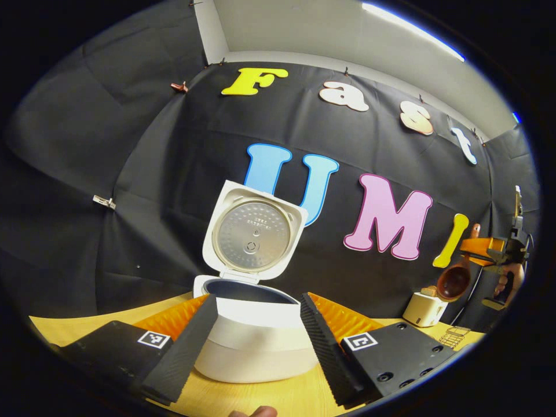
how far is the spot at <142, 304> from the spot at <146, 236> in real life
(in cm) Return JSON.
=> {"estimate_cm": 34.3}
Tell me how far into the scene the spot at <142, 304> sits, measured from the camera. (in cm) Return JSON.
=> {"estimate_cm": 51.2}
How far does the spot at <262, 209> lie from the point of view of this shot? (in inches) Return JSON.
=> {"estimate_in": 18.0}
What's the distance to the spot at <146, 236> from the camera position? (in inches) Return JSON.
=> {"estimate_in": 23.2}
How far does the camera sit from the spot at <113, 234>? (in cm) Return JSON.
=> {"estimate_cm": 49.8}
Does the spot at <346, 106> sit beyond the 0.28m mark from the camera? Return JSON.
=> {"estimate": true}
